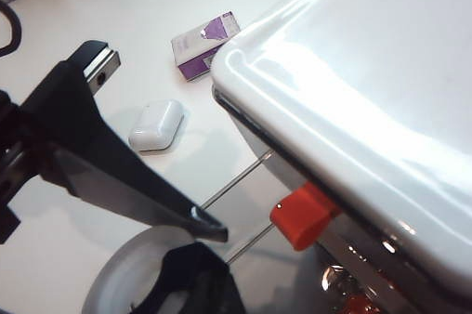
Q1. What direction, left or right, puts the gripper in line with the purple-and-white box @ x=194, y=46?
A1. left

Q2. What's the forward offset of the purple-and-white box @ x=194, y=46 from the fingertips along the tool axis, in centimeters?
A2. 36 cm

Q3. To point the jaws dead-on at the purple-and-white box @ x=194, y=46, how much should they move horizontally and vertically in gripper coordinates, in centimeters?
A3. left by 7 cm, down by 8 cm

